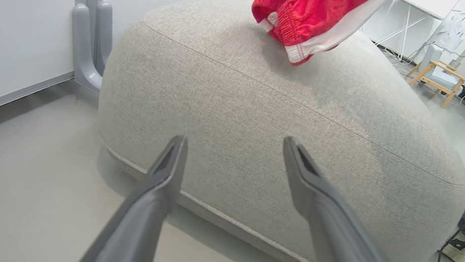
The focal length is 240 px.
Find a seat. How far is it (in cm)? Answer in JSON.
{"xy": [437, 75], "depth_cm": 293.0}
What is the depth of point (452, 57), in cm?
303.0
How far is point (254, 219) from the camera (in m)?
0.352
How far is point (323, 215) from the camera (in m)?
0.069
